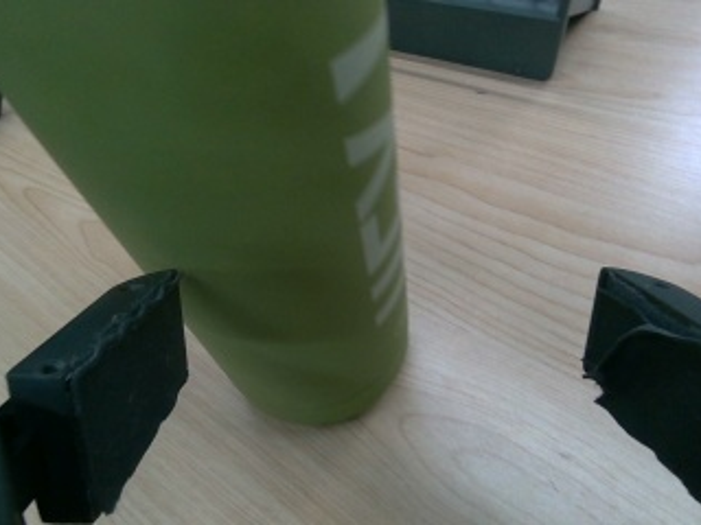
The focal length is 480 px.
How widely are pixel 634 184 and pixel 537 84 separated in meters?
0.091

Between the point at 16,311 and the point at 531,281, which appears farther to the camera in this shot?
the point at 16,311

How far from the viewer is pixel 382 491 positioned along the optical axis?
15.8 cm

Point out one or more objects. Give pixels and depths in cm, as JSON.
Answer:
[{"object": "bottle", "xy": [233, 187], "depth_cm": 8.5}]

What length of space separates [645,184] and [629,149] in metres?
0.025

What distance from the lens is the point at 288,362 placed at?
0.136m

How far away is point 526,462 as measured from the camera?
158 millimetres

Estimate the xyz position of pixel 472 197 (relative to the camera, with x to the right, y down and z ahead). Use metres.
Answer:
(0.059, -0.031, 0.232)

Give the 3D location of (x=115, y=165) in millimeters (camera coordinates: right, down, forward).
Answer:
(-42, -17, 84)

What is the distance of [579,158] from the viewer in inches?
9.34

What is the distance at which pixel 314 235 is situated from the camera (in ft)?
0.321

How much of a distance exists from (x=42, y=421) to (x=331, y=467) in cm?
12.1

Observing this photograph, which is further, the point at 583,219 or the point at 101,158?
the point at 583,219

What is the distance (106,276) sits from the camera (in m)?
0.236

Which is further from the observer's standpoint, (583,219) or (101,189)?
(583,219)

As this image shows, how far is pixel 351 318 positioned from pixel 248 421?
0.081 metres

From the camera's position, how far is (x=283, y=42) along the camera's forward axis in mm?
68

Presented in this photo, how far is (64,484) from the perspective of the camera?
63 mm
